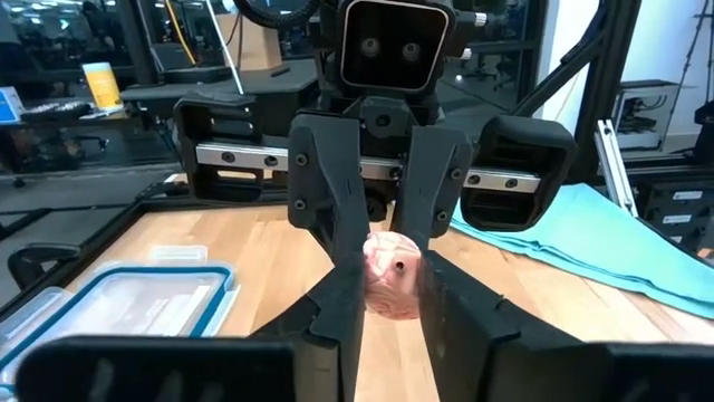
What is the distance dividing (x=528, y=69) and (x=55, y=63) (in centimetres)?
391.0

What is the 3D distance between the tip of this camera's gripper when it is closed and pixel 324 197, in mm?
54

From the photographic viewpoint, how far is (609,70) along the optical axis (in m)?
0.501

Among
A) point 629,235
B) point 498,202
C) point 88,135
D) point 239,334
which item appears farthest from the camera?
point 88,135

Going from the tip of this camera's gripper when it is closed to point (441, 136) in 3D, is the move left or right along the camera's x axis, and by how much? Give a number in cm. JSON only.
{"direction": "right", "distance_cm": 2.5}

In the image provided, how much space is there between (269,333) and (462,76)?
3.689 metres

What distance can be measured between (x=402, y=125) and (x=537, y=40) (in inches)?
133.17

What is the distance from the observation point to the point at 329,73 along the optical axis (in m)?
0.178

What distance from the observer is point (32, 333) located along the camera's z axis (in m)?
0.346

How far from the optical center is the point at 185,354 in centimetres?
3.5

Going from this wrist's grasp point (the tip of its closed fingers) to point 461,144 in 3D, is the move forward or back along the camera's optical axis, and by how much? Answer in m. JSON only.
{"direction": "forward", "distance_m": 0.048}

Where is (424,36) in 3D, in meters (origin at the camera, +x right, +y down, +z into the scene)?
(0.029, -0.075, 0.161)

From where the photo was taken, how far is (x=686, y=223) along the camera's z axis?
1.987ft

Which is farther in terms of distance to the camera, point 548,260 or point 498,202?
point 548,260

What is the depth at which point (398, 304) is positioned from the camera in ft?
0.355

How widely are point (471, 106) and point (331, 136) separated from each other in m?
3.503

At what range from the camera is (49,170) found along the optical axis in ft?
10.525

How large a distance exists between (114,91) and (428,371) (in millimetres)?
2062

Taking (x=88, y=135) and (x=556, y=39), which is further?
(x=88, y=135)

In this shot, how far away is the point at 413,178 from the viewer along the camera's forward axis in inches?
5.75

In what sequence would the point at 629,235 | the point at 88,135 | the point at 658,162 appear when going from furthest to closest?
1. the point at 88,135
2. the point at 658,162
3. the point at 629,235

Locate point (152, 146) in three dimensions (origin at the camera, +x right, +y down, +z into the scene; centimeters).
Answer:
(-189.1, -52.4, 325.8)

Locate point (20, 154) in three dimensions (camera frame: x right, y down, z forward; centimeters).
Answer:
(-296.6, -43.5, 312.1)

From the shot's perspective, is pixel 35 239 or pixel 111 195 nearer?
pixel 35 239

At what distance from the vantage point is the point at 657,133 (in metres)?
2.844

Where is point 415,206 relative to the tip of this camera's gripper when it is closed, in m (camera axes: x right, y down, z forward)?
(0.011, -0.018, 0.030)

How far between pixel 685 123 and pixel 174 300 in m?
3.706
